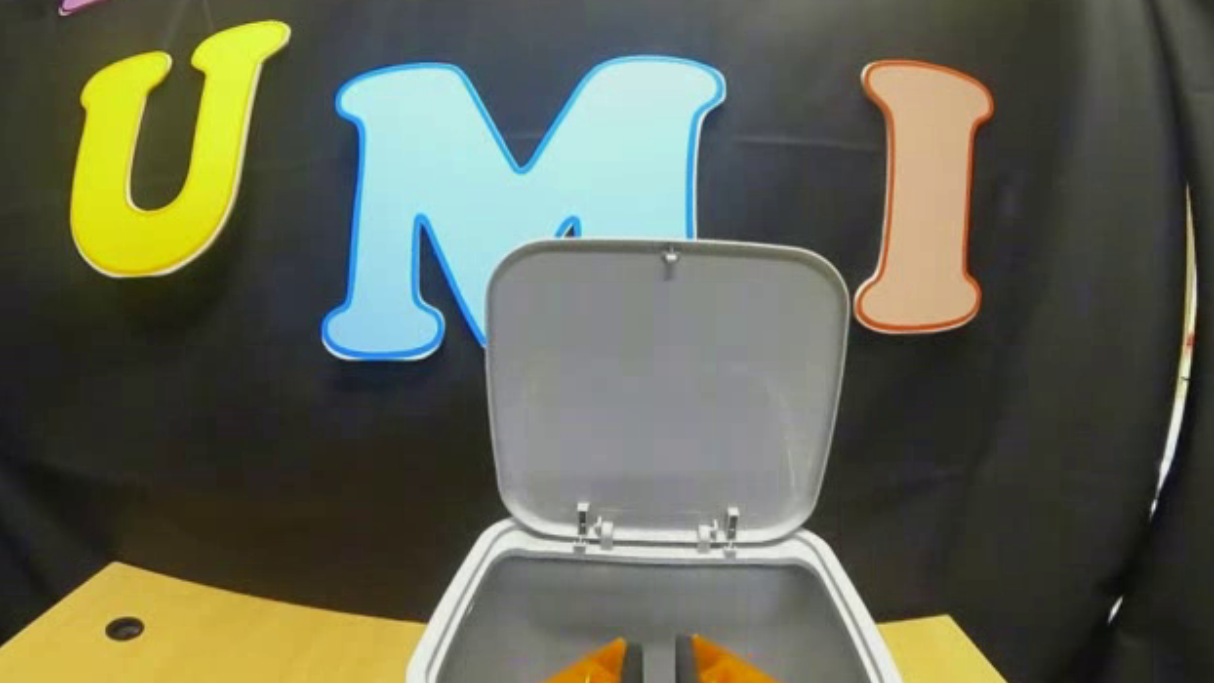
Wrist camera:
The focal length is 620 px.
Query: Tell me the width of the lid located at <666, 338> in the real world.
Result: About 0.20 m.
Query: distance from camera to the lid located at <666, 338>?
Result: Approximately 0.33 m.
